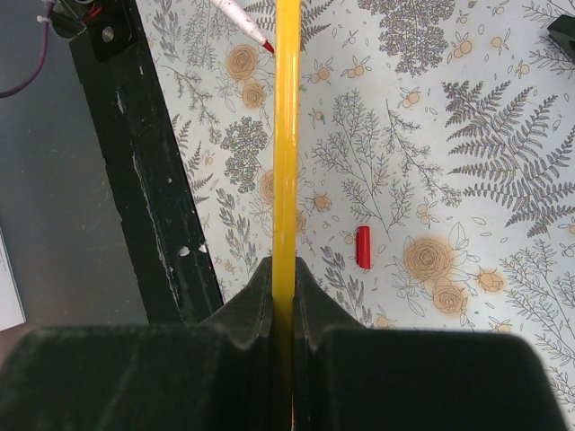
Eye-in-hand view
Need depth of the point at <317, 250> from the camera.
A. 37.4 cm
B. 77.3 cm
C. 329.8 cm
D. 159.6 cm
A
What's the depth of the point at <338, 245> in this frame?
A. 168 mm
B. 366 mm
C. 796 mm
B
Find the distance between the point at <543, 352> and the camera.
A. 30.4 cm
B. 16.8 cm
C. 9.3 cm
A
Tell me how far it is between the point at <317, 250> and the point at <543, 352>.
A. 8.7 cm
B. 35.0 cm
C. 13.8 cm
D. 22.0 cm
D
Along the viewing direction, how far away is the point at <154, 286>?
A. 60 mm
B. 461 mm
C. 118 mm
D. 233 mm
B
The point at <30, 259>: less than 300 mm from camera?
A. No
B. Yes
A
